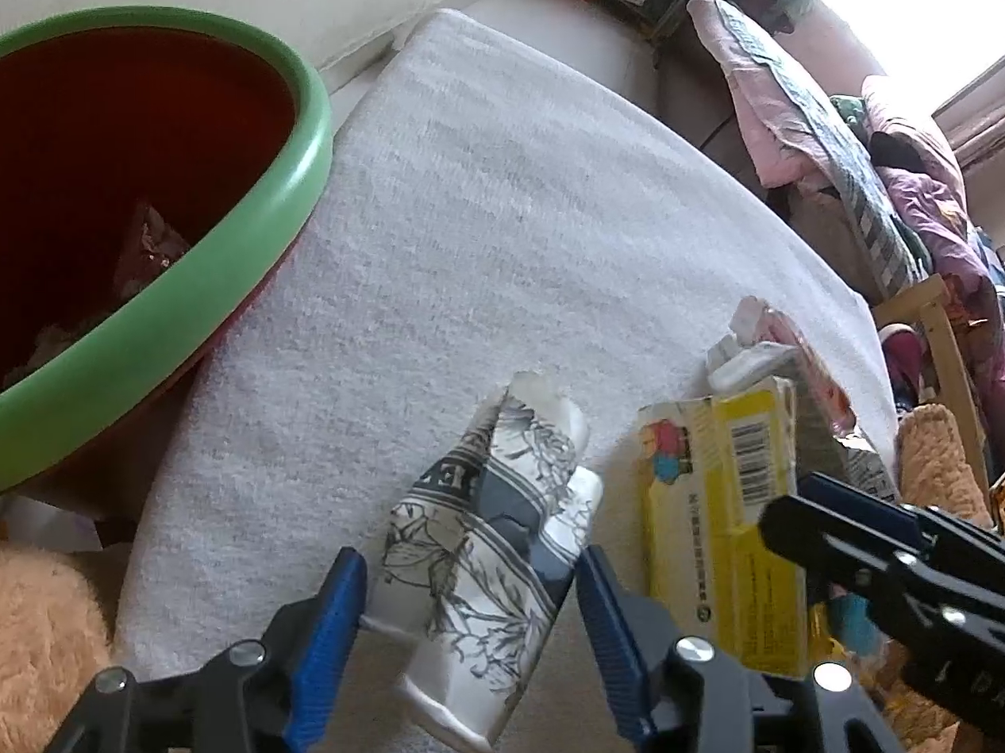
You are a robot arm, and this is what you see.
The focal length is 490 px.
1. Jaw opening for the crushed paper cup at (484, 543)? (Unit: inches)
It measures about 1.7 inches.
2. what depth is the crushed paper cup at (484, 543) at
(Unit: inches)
Roughly 3.9 inches from the viewpoint.
